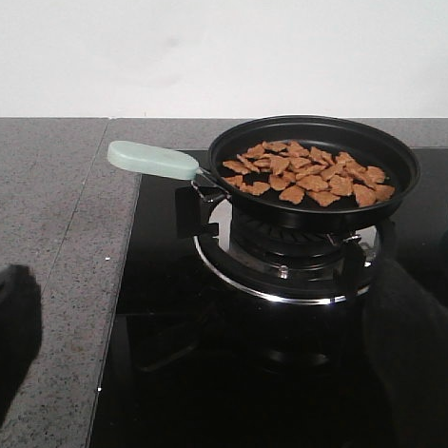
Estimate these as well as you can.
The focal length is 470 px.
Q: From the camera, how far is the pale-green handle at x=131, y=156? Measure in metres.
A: About 0.312 m from the camera.
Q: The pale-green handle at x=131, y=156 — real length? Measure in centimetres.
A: I'd say 6.4 cm.
